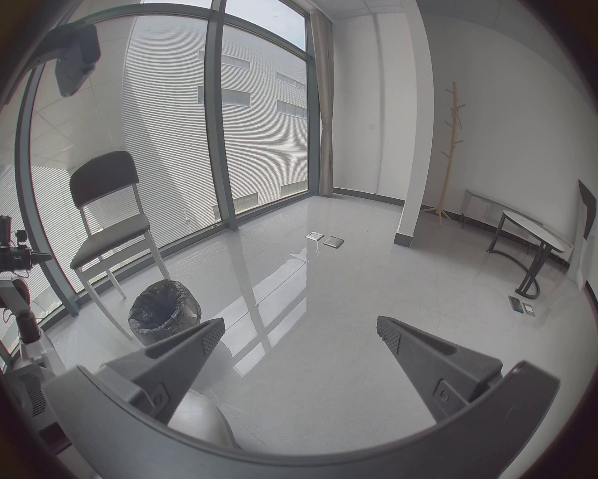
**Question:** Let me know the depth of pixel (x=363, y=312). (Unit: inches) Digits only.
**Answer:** 26.2

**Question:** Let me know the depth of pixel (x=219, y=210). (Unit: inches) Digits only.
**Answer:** 56.3

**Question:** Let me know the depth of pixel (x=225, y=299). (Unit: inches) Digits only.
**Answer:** 29.2

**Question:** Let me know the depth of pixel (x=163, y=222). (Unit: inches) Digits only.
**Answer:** 41.0

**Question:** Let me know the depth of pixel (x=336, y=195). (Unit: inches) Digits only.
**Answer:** 96.7

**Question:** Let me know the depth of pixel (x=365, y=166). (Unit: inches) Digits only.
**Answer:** 84.0

